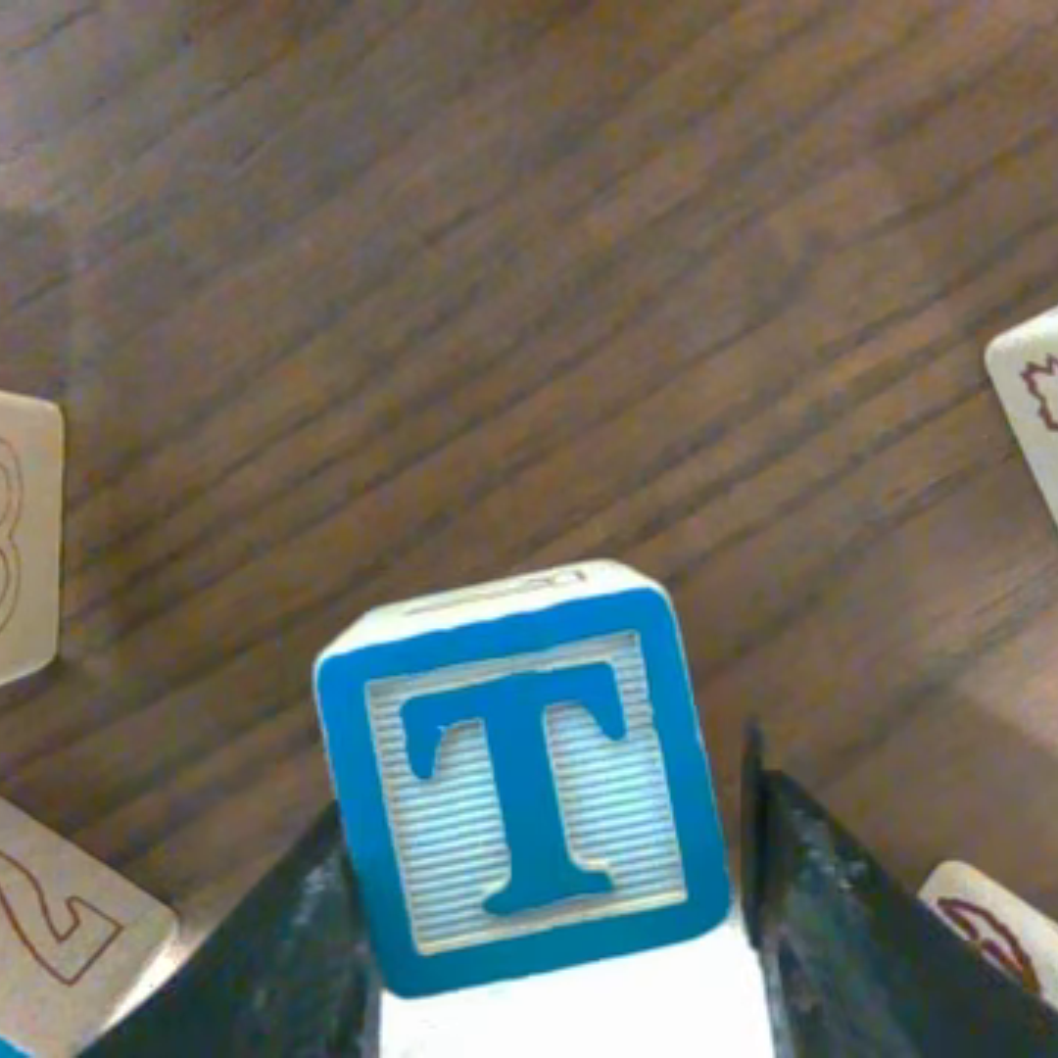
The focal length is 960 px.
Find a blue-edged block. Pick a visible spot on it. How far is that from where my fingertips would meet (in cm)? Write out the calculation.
Where the fingertips would meet: pixel (540, 874), depth ≈ 9.5 cm
Blue-edged block: pixel (504, 689), depth ≈ 7.6 cm
Forward = object depth − fingertip depth = 7.6 − 9.5 = -1.9 cm
Right of the fingertips ≈ -0.3 cm
Down from the fingertips ≈ -2.2 cm
Distance = √(forward² + right² + down²) = √((-1.9)² + (-0.3)² + (-2.2)²) = 2.9 cm
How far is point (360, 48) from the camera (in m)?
0.105
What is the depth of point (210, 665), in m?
0.106
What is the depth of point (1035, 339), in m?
0.098
